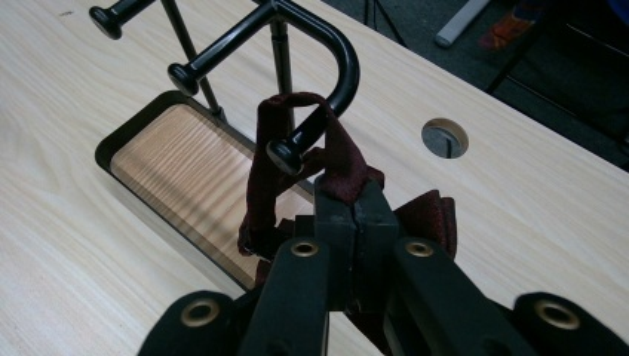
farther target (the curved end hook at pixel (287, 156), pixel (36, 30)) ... pixel (36, 30)
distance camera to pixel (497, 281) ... 10.9 inches
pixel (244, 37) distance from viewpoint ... 4.9 inches
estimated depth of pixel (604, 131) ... 43.8 inches
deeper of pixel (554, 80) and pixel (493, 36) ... pixel (554, 80)
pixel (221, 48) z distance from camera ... 4.7 inches
